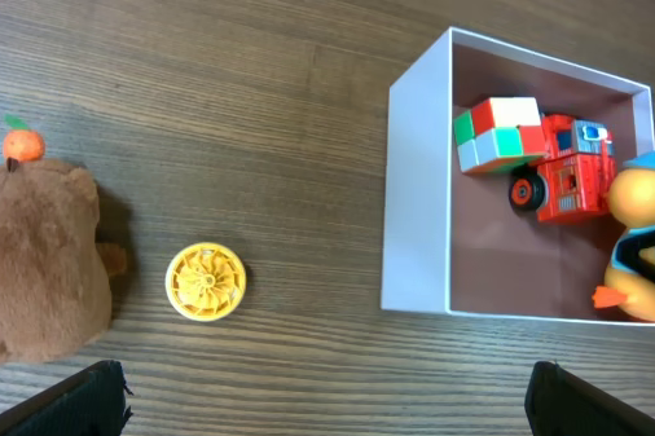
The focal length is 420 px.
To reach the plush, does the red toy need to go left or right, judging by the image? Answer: left
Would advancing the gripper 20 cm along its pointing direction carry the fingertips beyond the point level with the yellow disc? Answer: Yes
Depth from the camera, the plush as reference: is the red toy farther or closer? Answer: farther
